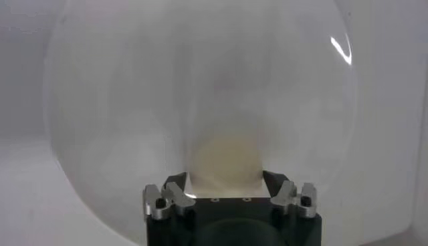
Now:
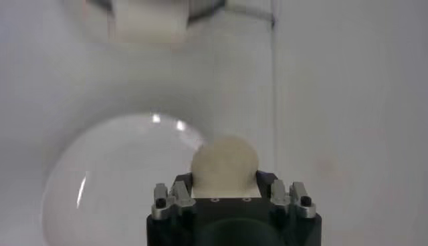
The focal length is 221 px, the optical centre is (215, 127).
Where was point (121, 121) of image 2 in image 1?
out of view
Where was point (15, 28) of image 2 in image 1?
out of view
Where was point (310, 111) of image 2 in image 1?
out of view
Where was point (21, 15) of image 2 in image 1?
out of view
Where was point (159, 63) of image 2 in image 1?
out of view
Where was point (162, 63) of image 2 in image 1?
out of view
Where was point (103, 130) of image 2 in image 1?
out of view
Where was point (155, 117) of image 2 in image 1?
out of view
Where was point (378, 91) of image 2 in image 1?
out of view
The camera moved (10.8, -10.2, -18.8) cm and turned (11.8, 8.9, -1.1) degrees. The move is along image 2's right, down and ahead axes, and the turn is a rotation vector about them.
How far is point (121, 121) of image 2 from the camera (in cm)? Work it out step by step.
In image 1: out of view, so can't triangulate
Depth by eye: about 39.5 cm
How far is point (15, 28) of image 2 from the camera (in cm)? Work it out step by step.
In image 1: out of view, so can't triangulate
Depth by eye: about 35.3 cm
